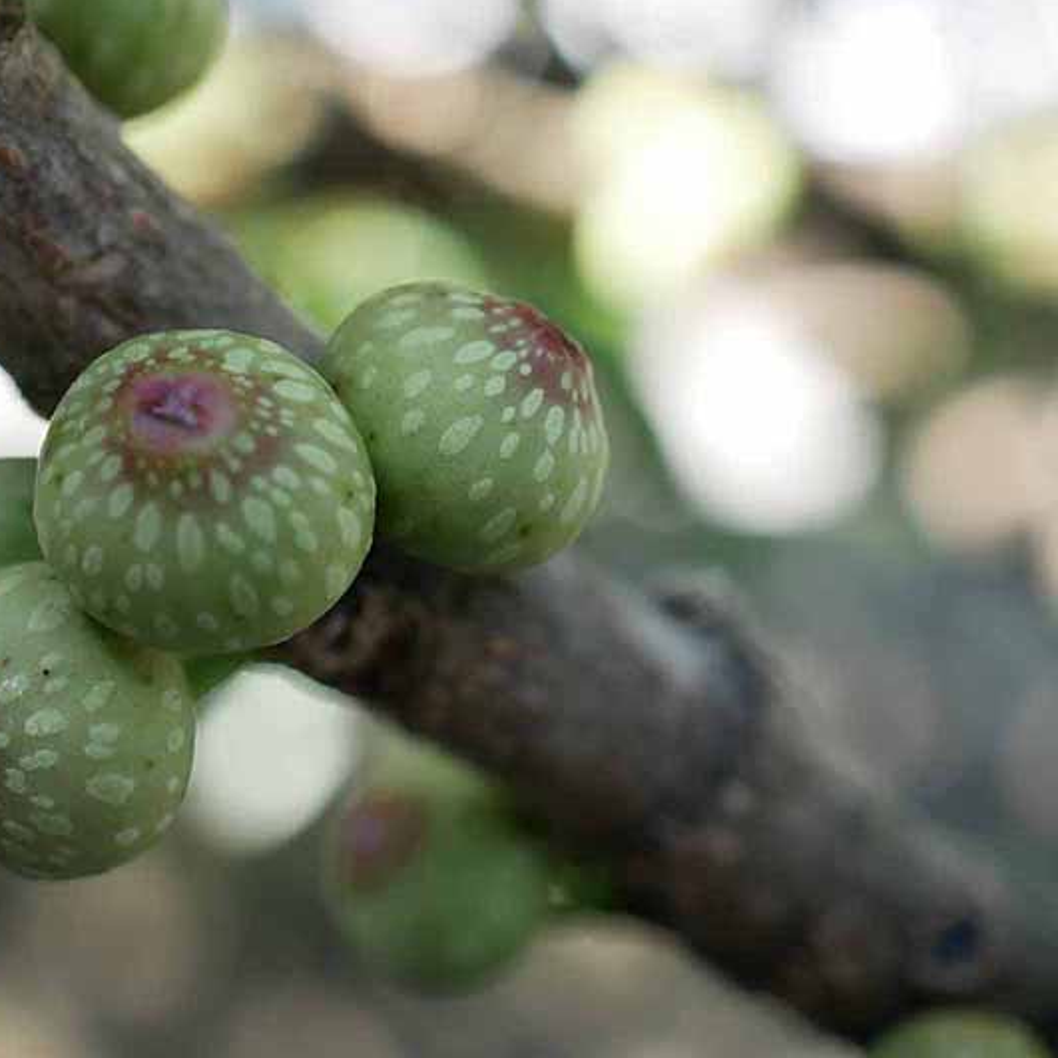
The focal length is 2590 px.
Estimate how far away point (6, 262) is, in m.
0.127
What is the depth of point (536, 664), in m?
0.152
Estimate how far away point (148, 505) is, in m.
0.115
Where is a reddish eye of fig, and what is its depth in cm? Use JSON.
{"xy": [180, 413], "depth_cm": 11.5}
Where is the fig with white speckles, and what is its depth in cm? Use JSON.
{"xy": [206, 491], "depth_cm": 11.5}
